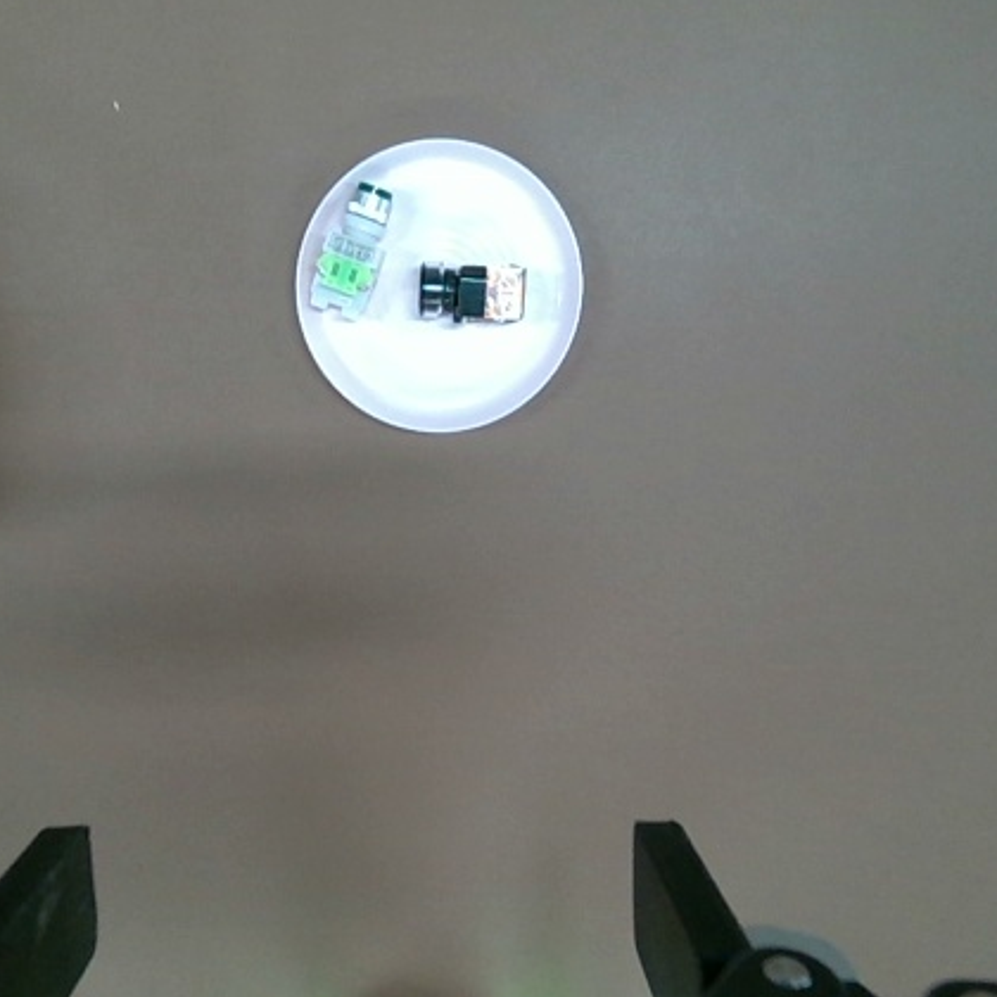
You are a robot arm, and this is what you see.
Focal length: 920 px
- line length the plate at x=442, y=385 to the switch at x=473, y=293: 6.4 centimeters.
- the plate at x=442, y=385 width, estimated: 18.5 centimeters.
- depth reading for the switch at x=473, y=293: 58.6 centimeters.
